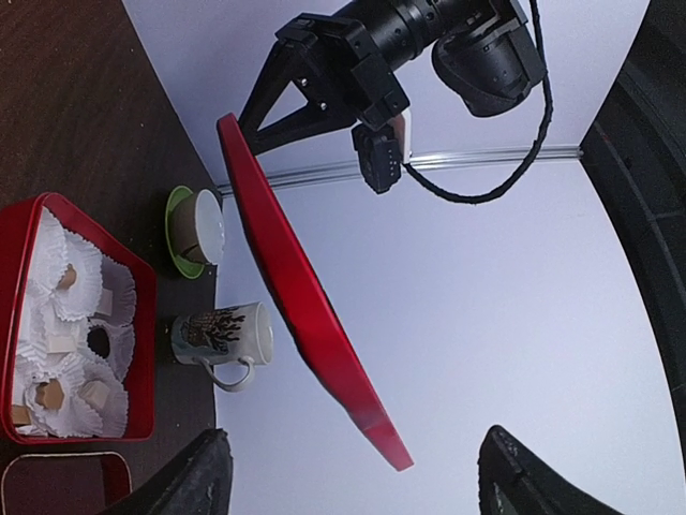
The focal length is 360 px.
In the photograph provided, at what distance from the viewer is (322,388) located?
62.6 centimetres

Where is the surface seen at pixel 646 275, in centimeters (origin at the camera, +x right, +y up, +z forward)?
(227.5, -15.2, 211.7)

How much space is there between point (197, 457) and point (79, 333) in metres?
0.283

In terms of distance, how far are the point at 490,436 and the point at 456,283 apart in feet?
2.137

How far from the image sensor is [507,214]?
784 mm

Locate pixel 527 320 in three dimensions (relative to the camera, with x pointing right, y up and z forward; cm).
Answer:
(36.2, -13.1, 66.4)

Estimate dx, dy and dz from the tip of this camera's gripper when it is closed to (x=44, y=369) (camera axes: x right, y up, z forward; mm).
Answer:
(-243, -36, 117)

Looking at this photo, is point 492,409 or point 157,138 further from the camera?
point 492,409

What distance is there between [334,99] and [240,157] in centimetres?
10.6

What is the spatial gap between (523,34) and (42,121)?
424 millimetres

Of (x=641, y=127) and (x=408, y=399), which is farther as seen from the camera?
(x=641, y=127)

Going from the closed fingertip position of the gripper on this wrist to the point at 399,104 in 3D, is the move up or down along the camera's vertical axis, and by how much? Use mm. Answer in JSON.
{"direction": "up", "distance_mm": 147}

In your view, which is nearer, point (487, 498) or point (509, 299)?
point (487, 498)

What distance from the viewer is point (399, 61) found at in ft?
0.697

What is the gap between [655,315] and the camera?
2.029 metres

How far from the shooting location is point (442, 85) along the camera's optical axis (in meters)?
0.647

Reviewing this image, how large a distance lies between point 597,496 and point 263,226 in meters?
0.788

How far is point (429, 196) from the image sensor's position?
0.814 meters

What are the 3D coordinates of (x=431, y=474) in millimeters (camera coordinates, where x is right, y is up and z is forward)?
(145, -381, 542)

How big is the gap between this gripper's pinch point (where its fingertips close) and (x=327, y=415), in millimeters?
561

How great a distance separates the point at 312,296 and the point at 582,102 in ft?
2.938

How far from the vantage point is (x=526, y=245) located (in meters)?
0.745

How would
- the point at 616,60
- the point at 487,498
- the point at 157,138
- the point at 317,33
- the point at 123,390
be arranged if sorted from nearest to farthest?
1. the point at 487,498
2. the point at 317,33
3. the point at 123,390
4. the point at 157,138
5. the point at 616,60

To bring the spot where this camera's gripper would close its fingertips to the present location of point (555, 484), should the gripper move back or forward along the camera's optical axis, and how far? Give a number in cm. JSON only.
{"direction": "back", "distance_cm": 3.6}

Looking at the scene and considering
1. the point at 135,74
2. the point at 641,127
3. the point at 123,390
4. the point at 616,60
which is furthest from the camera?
the point at 641,127

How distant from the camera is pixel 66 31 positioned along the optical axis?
0.851 ft

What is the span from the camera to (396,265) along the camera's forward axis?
737mm
